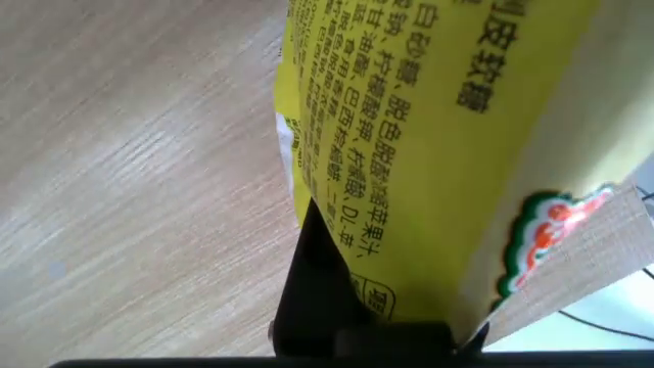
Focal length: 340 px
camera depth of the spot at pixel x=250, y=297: 24.6 centimeters
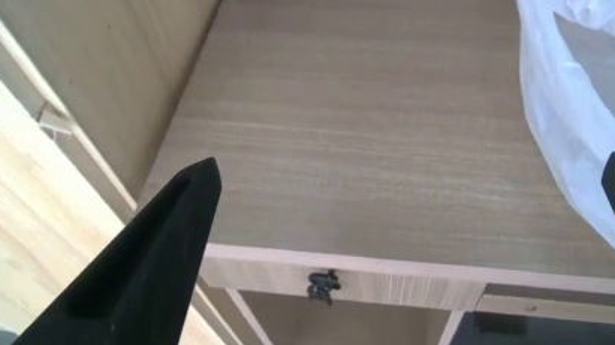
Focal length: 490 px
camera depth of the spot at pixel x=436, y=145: 44.2 centimeters
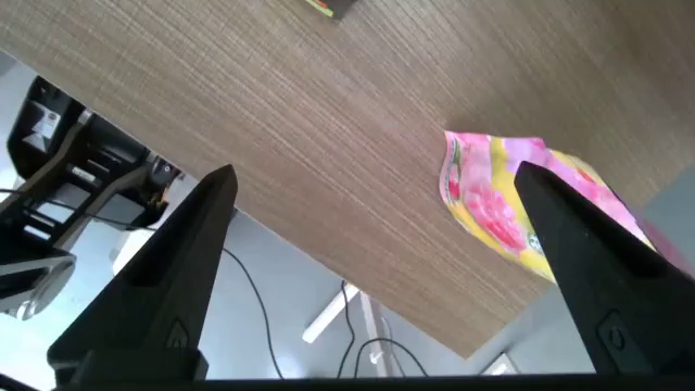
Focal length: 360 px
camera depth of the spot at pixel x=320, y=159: 28.4 centimeters
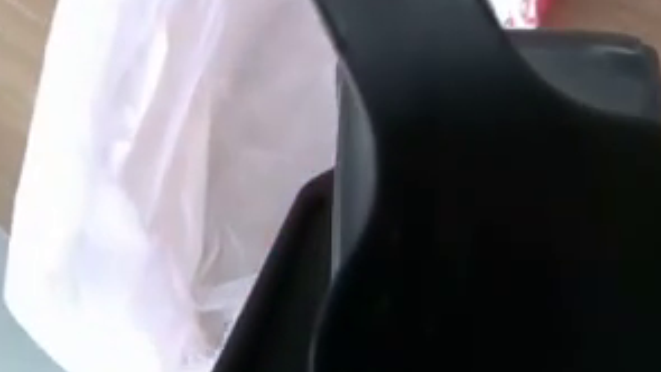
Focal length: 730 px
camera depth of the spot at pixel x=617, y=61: 9.1 centimeters
